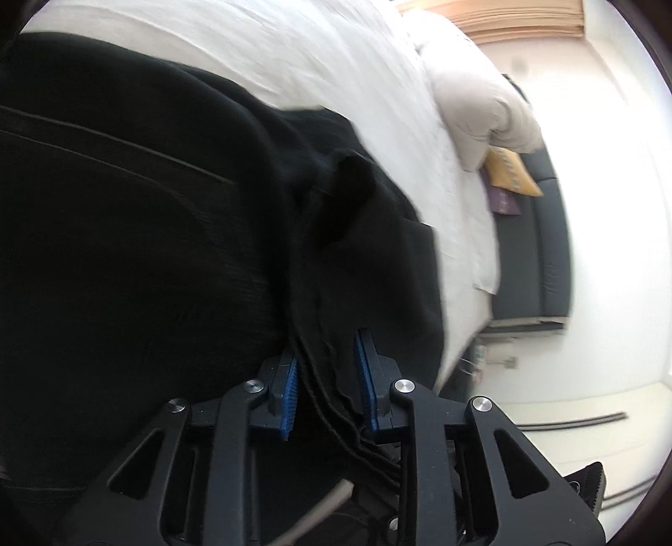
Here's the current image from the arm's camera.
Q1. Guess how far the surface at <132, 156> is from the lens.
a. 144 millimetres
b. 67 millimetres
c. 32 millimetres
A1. b. 67 millimetres

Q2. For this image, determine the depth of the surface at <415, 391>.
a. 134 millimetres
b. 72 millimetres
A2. b. 72 millimetres

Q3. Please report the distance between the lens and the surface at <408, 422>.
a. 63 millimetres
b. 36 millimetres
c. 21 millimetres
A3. a. 63 millimetres

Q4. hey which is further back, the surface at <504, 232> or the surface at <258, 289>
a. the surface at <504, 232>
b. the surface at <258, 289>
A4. a. the surface at <504, 232>

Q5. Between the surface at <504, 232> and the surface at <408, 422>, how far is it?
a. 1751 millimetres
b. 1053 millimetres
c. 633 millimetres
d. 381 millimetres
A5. a. 1751 millimetres

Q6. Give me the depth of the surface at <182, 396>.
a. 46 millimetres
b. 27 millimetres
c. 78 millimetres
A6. c. 78 millimetres

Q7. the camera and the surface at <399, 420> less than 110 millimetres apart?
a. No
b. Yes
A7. b. Yes

